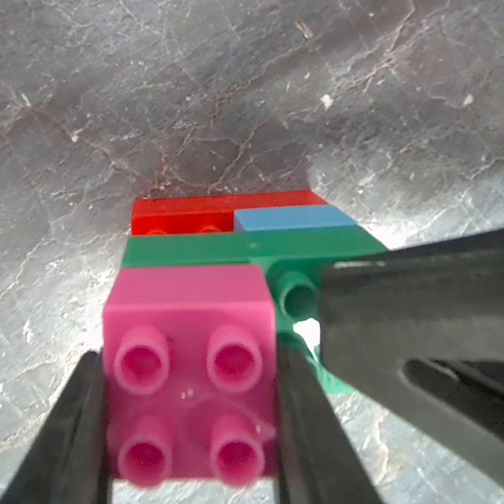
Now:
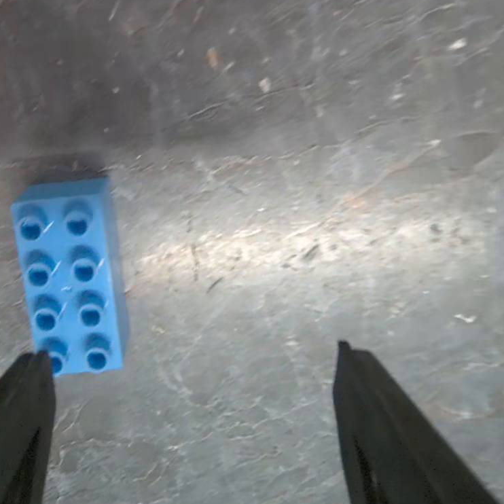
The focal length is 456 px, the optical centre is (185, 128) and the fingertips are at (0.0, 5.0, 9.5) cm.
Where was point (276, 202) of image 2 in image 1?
out of view
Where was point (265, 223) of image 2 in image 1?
out of view
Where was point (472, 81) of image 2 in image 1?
[14, 317]
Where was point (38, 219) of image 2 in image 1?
out of view
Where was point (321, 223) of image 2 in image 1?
out of view
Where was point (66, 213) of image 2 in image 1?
out of view
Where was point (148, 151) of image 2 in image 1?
out of view
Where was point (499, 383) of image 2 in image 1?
out of view
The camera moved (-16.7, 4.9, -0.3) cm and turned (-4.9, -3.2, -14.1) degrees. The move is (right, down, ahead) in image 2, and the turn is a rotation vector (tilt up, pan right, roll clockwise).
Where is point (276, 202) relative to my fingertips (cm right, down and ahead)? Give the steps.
Same point in image 1: out of view, so can't triangulate
Depth ≈ 17.6 cm
Right of the camera ≈ 3.5 cm
Down from the camera ≈ 2.7 cm
From the fingertips = (right, down, depth) - fingertips = (3.5, 2.7, 17.6) - (0.0, 5.0, 9.5) = (3.5, -2.3, 8.1) cm
Between the fingers? no
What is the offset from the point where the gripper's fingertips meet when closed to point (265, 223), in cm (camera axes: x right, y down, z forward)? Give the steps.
Same point in image 1: out of view, so can't triangulate
Depth ≈ 17.7 cm
Right of the camera ≈ 3.1 cm
Down from the camera ≈ 3.5 cm
From the fingertips = (right, down, depth) - fingertips = (3.1, 3.5, 17.7) - (0.0, 5.0, 9.5) = (3.1, -1.5, 8.2) cm
Between the fingers? no
